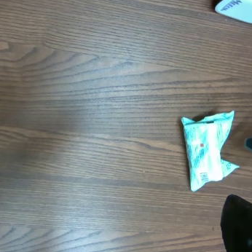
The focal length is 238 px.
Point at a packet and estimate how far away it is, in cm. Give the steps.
Location: (209, 149)
Opposite edges: (208, 117), (216, 180)
Size in the image = √((216 - 208)² + (180 - 117)²) = 64 px
Physical size ≈ 10.6 cm
Distance from the camera = focal length × physical size / size in the image = 238 × 10.6 / 64 = 39.4 cm
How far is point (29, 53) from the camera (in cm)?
34.8
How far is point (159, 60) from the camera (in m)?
0.376
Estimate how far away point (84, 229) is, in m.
0.394
